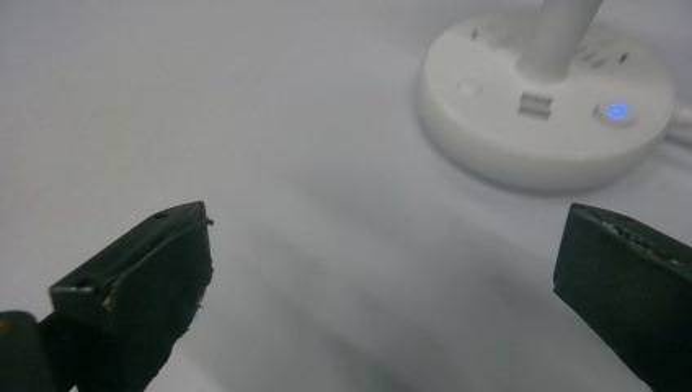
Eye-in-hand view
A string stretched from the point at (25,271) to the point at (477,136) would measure 8.7 in.
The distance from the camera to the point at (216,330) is 5.8 in.
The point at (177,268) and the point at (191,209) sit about 0.6 in from each other.
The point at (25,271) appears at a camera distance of 6.6 in.
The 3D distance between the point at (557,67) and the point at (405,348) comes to 5.7 in.
